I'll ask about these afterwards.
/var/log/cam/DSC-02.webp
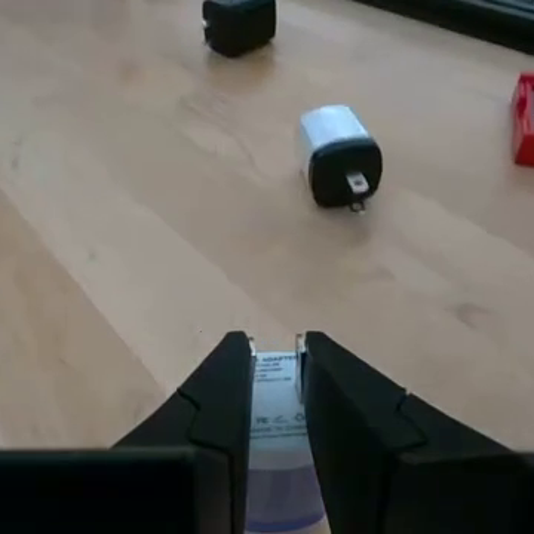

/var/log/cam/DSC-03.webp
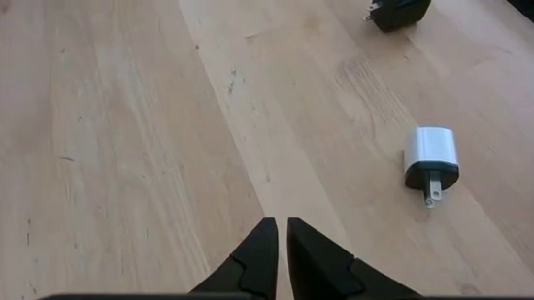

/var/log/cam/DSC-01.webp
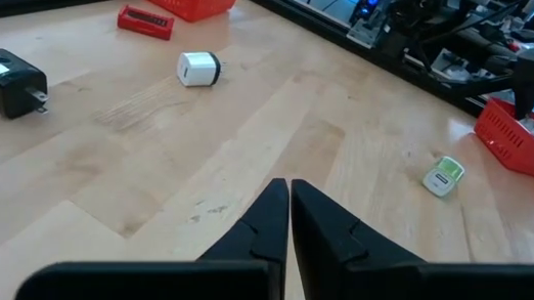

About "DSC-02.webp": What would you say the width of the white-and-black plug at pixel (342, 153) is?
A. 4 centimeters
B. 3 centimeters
B.
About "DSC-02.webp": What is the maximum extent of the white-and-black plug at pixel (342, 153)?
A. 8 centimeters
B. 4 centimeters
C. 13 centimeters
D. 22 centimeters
B.
